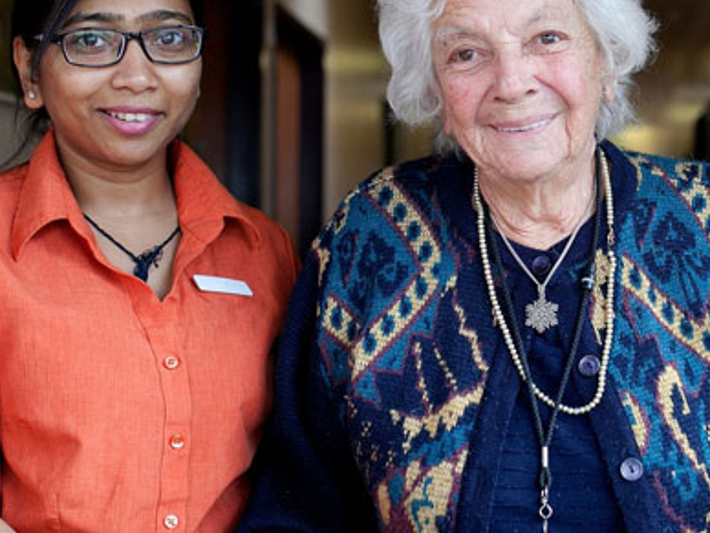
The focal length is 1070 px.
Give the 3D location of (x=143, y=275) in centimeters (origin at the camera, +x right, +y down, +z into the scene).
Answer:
(-29, 1, 147)

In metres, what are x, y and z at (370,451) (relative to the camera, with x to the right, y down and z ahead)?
(0.02, 0.24, 1.41)

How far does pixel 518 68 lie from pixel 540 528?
0.59 meters

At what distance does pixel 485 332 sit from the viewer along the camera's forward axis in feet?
4.61

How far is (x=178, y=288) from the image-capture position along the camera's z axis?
4.74 ft

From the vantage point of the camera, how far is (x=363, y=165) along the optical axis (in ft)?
27.7

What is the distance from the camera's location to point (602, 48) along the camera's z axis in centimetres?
150

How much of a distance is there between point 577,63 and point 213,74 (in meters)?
3.59

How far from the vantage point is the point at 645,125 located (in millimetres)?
1933

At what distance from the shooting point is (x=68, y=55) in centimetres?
143

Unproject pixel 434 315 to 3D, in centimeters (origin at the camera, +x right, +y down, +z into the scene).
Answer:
(11, 7, 143)

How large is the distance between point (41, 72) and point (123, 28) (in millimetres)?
127

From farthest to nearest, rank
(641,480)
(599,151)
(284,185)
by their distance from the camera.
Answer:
(284,185) > (599,151) > (641,480)

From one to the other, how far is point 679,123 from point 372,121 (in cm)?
451

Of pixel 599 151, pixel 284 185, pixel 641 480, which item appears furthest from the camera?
pixel 284 185

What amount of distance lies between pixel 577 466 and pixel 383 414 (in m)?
0.26

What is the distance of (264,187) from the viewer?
528cm

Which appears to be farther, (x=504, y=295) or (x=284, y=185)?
(x=284, y=185)

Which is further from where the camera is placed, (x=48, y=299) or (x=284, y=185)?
(x=284, y=185)

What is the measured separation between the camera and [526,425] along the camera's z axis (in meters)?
1.36

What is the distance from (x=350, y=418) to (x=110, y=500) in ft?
1.07

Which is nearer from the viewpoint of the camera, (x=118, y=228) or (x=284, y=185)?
(x=118, y=228)

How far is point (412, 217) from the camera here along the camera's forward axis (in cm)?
152
